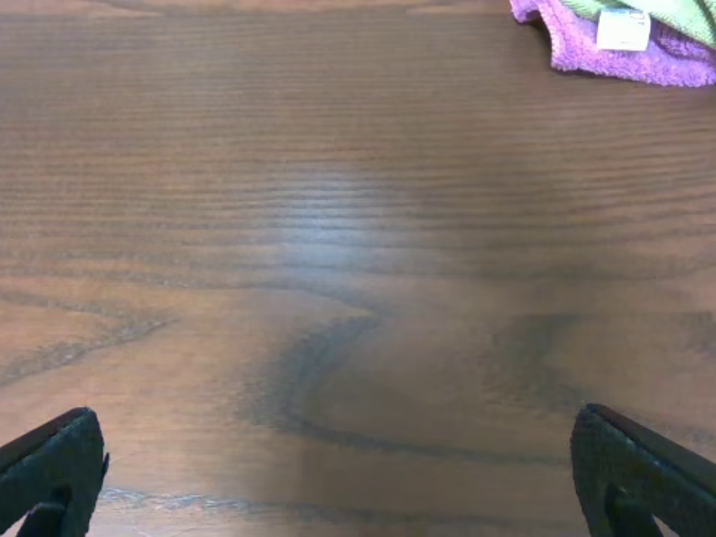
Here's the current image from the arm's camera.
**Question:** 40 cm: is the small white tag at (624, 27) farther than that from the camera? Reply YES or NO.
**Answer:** NO

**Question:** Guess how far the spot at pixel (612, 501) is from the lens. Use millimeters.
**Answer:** Approx. 86 mm

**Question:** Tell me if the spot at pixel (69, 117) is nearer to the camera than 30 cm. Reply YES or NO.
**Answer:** YES

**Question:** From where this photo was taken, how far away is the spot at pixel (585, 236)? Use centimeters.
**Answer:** Approx. 21.6 cm

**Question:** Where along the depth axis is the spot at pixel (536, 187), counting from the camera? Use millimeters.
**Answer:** Approx. 226 mm

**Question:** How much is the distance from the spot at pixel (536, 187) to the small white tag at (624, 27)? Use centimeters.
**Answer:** Approx. 8.9 cm

